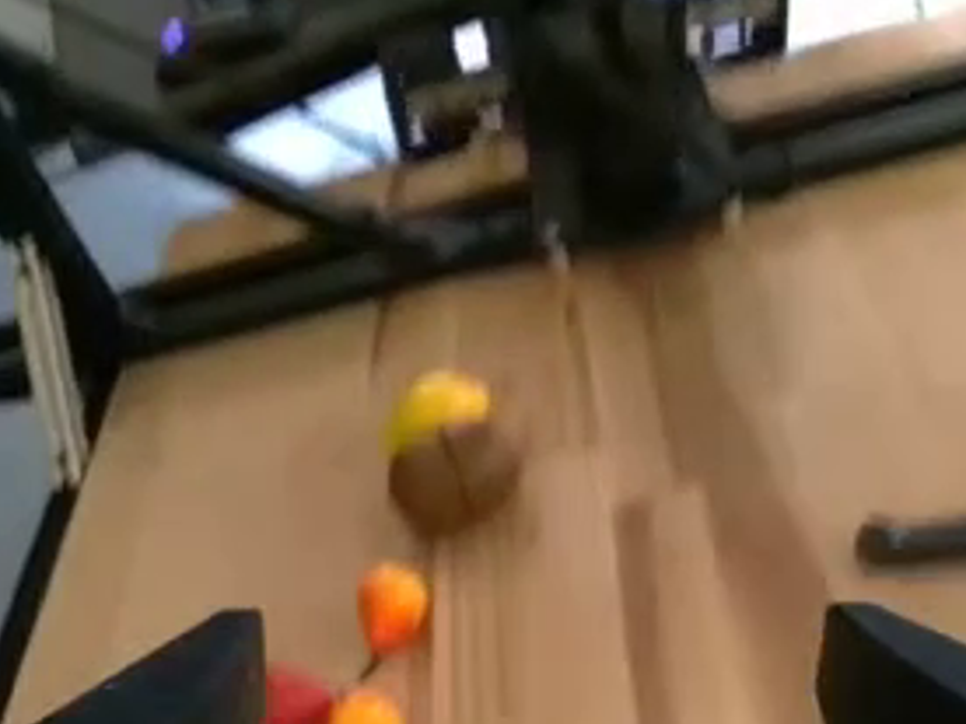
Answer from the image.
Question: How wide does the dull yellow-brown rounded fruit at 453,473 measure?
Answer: Approx. 1.7 inches

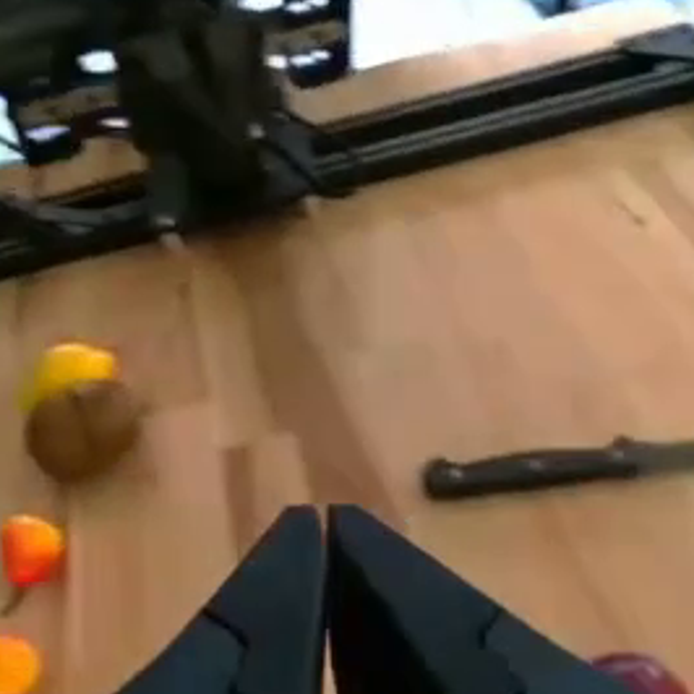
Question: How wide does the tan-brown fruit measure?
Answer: Approx. 2.6 inches

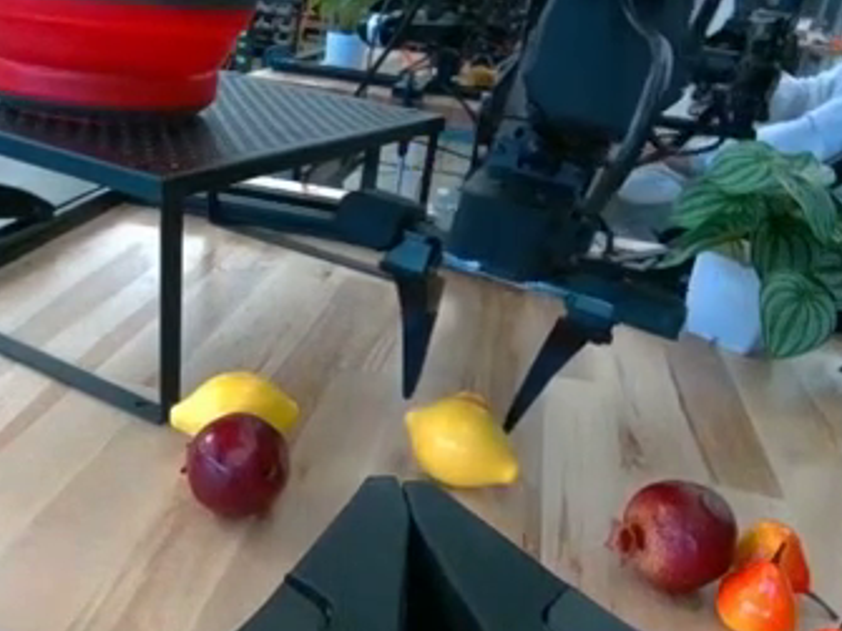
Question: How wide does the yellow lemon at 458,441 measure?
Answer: Approx. 1.8 inches

